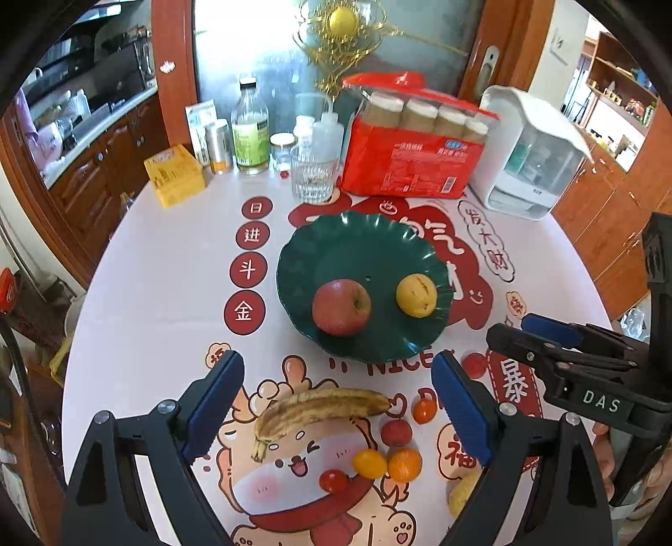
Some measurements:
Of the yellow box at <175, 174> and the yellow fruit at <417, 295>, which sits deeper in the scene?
The yellow box
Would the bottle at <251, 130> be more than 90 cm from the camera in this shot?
No
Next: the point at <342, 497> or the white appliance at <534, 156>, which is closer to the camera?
The point at <342, 497>
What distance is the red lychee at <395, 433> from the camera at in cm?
23 cm
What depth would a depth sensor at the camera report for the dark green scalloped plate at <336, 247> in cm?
38 cm
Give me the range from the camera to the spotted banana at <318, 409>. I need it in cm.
23 cm
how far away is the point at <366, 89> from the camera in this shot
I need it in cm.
31 cm
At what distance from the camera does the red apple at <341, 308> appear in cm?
27 cm
